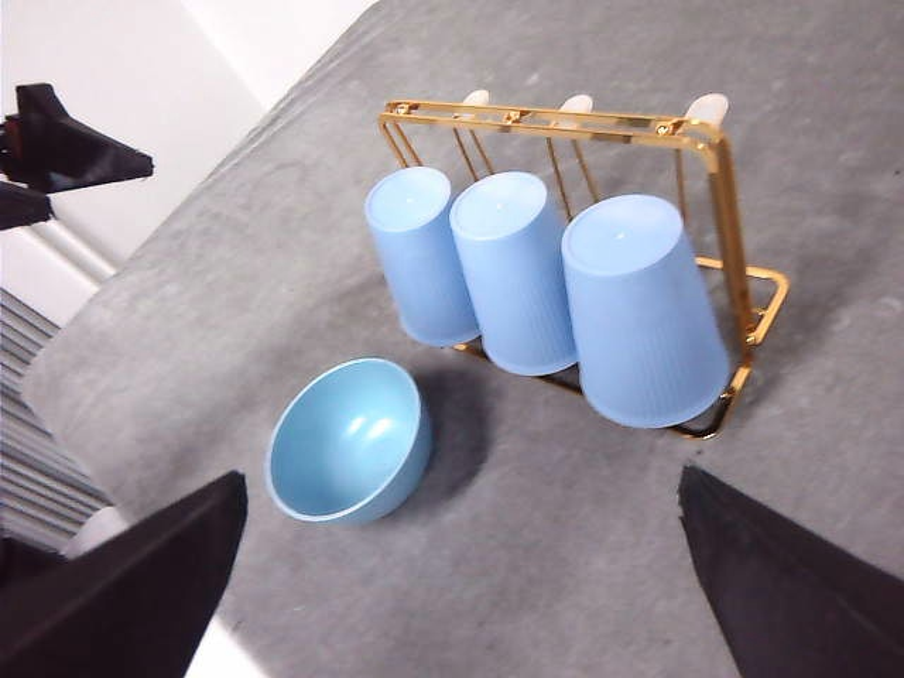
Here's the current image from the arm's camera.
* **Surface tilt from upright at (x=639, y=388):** 15 degrees
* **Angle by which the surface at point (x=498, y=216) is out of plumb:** 84 degrees
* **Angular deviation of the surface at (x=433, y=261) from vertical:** 7 degrees
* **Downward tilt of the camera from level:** 45 degrees
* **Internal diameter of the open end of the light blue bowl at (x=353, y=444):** 11.2 centimeters
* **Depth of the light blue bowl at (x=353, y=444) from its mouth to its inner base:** 4.8 centimeters
